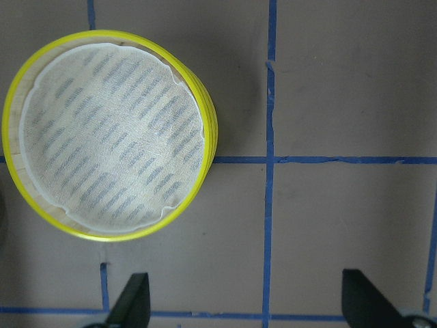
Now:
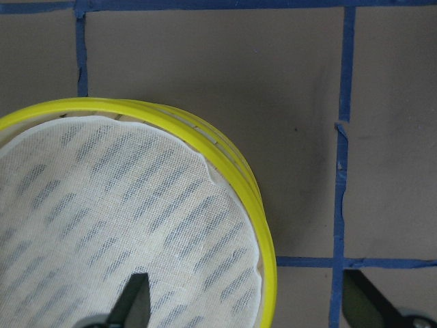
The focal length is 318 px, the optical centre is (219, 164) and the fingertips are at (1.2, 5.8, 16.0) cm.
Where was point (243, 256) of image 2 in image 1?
[197, 133]
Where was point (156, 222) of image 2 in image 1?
[143, 112]
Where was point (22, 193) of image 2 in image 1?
[59, 96]
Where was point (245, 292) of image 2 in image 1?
[199, 156]
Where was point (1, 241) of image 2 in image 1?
[45, 128]
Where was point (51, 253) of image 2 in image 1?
[78, 134]
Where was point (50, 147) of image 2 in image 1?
[76, 66]
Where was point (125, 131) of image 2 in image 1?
[123, 55]
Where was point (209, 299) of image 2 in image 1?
[176, 162]
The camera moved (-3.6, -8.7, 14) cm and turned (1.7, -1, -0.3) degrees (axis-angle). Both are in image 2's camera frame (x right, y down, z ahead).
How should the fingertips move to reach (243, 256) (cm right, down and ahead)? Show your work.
Same point in image 1: (197, 133)
Lens distortion: small
With the camera's turn undone = (197, 133) rotated by (-1.7, 1, 0.3) degrees = (203, 142)
Disparity in y = 142 - 256 = -114 px
Pixels from centre = 142 - 164 = -22 px
Depth = (focal length * move down - pixels from centre * move ahead) / disparity = (318 * (-8.7) - (-22) * 14) / (-114) = (-2766.6 - (-308)) / (-114) = -2458.6 / (-114) = 21.6 cm
Right of the camera = (x - centre x) * depth / focal length = (243 - 219) * 21.6 / 318 = 1.6 cm
Down from the camera = (y - centre y) * depth / focal length = (256 - 164) * 21.6 / 318 = 6.2 cm
From the fingertips = (right, down, depth) - fingertips = (1.6, 6.2, 21.6) - (1.2, 5.8, 16.0) = (0.4, 0.4, 5.6) cm
If I closed now, would that point be between the fingertips? no
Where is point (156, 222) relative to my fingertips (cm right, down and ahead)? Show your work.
Same point in image 1: (143, 112)
Lens distortion: small
With the camera's turn undone = (143, 112) rotated by (-1.7, 1, 0.3) degrees = (149, 121)
Disparity in y = 121 - 222 = -101 px
Pixels from centre = 121 - 164 = -43 px
Depth = (focal length * move down - pixels from centre * move ahead) / disparity = (318 * (-8.7) - (-43) * 14) / (-101) = (-2766.6 - (-602)) / (-101) = -2164.6 / (-101) = 21.4 cm
Right of the camera = (x - centre x) * depth / focal length = (156 - 219) * 21.4 / 318 = -4.2 cm
Down from the camera = (y - centre y) * depth / focal length = (222 - 164) * 21.4 / 318 = 3.9 cm
From the fingertips = (right, down, depth) - fingertips = (-4.2, 3.9, 21.4) - (1.2, 5.8, 16.0) = (-5.4, -1.9, 5.4) cm
If I closed now, would that point be between the fingertips? no
